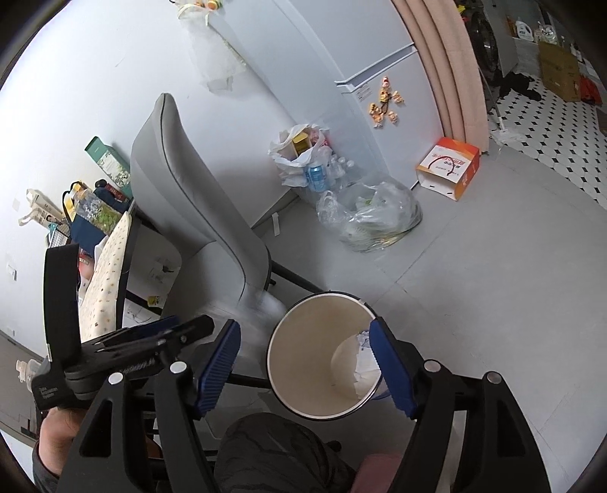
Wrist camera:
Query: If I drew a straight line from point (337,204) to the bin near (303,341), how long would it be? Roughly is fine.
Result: approximately 507 mm
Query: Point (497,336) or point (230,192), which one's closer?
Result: point (497,336)
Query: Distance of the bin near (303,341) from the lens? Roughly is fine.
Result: approximately 517 mm
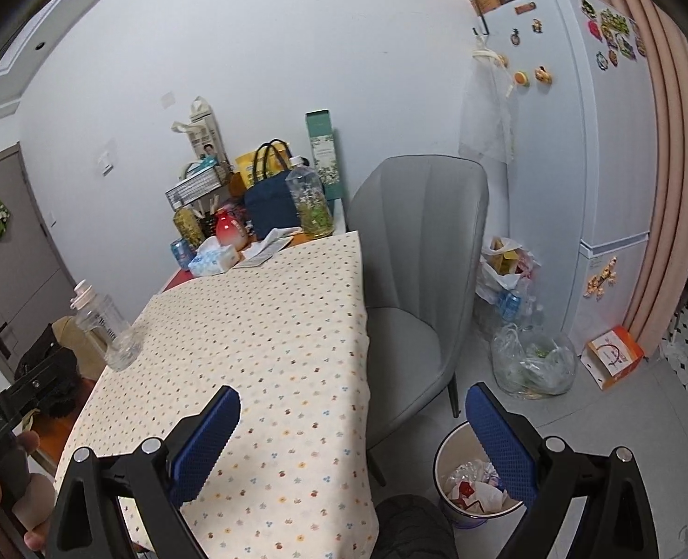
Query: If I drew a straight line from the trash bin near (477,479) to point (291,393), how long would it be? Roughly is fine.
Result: approximately 632 mm
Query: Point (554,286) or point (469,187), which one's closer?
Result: point (469,187)
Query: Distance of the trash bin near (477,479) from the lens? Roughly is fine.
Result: approximately 583 mm
